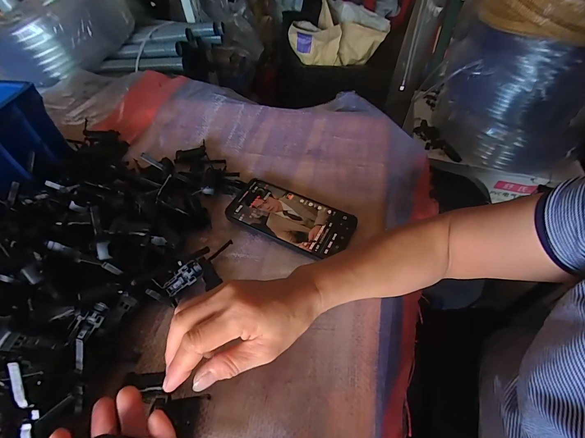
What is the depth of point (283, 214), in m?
0.40
